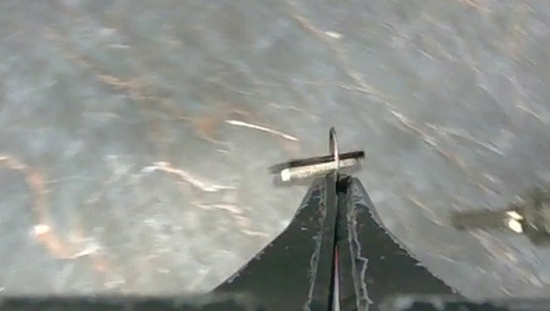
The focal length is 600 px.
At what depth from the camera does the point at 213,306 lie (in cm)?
3.4

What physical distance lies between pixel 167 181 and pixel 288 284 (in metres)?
0.216

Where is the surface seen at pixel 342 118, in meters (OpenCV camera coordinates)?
(0.032, -0.018, 0.281)

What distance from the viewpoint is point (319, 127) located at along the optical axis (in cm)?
28.3

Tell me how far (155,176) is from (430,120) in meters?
0.133

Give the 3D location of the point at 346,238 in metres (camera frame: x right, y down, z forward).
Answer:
(0.012, 0.014, 0.103)

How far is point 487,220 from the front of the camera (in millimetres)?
255

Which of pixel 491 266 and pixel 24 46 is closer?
pixel 491 266

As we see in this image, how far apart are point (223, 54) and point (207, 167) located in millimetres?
58

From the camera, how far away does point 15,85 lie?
0.325 m

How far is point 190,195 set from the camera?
0.288 m

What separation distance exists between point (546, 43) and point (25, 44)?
0.267 meters

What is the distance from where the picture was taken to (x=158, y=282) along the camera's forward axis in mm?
281

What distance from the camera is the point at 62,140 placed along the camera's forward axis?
31.0cm

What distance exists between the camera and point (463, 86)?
27.2 cm

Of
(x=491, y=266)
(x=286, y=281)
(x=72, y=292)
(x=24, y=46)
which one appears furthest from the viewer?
(x=24, y=46)

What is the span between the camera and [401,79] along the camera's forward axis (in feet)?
0.919

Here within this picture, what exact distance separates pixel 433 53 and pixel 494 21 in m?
0.034

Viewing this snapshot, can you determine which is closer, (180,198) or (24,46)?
(180,198)

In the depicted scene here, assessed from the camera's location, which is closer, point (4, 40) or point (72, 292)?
point (72, 292)

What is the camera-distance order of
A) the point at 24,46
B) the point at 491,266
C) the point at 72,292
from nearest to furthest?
the point at 491,266, the point at 72,292, the point at 24,46

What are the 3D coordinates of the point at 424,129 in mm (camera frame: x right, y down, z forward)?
(70, -12, 271)

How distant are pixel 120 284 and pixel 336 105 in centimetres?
12.8
